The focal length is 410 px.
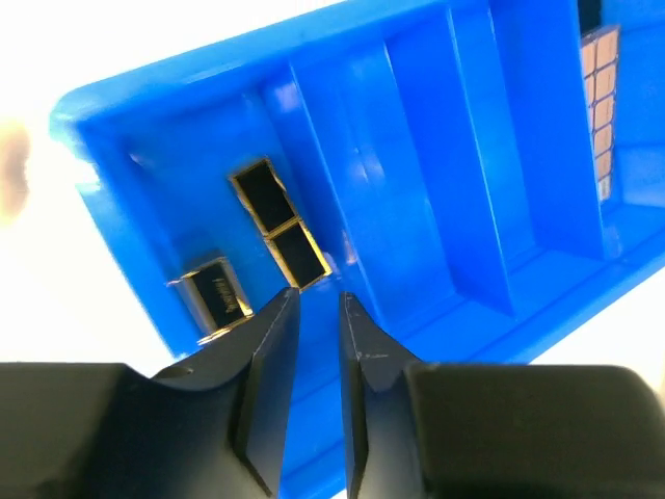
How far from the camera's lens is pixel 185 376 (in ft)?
0.231

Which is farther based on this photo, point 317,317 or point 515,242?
point 515,242

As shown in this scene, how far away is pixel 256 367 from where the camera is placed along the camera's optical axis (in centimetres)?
8.6

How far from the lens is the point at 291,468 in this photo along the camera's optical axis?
7.98 inches

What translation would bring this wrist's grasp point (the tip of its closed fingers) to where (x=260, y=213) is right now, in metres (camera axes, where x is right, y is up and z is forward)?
(-0.031, 0.037, 0.059)

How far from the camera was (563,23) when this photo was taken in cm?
22.4

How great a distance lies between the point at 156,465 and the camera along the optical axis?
4.9 centimetres

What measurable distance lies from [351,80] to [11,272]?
0.662ft

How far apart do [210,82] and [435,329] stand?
20.1 centimetres

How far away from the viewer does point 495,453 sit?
0.097 feet

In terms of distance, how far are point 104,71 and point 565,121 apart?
25.8 centimetres

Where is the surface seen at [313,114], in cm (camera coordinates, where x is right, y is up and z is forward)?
(-1.1, 7.8, 23.0)

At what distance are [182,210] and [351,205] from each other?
98 millimetres

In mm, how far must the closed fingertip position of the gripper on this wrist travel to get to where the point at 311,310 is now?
107

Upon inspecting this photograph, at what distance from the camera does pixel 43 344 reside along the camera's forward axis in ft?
0.676

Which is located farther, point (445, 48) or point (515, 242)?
point (515, 242)

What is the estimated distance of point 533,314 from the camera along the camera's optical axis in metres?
0.246

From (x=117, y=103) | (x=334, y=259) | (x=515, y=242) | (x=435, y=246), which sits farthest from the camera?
(x=515, y=242)

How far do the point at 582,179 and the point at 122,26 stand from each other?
273mm

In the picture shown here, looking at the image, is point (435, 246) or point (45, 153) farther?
point (435, 246)

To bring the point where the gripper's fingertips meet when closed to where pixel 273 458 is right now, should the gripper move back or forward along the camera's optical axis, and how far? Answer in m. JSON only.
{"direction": "back", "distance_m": 0.032}

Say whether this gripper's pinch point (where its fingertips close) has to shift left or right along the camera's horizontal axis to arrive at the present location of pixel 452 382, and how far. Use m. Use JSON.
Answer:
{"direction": "right", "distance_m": 0.016}

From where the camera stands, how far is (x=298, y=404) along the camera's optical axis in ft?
0.812

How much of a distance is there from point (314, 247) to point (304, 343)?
0.070 metres

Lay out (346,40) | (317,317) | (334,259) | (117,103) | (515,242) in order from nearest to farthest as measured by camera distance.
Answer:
(117,103) < (346,40) < (334,259) < (317,317) < (515,242)

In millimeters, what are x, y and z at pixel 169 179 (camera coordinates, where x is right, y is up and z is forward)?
(-83, 38, 208)

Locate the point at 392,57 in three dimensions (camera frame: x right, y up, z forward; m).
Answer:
(0.035, 0.114, 0.236)
